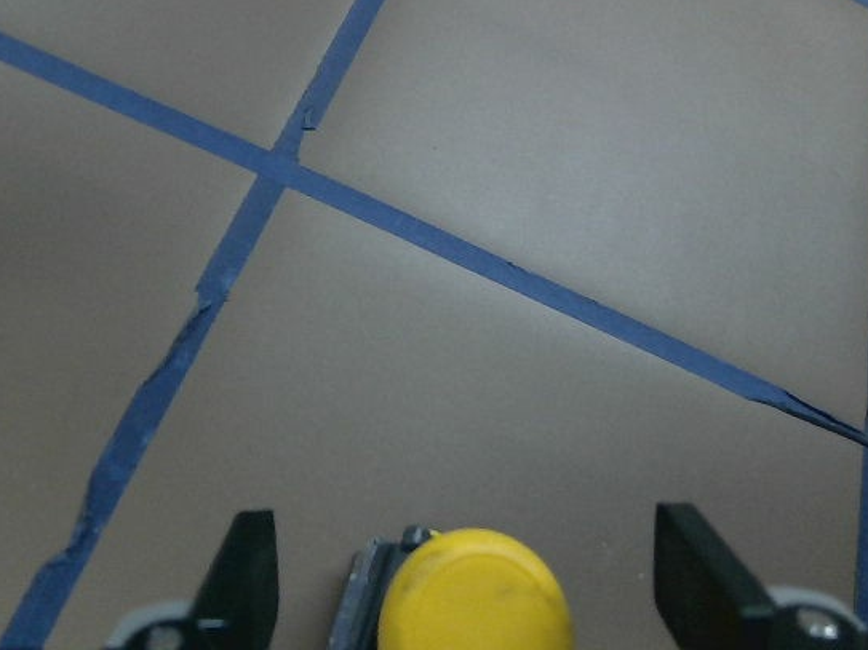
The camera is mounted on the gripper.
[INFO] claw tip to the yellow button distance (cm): 2.9
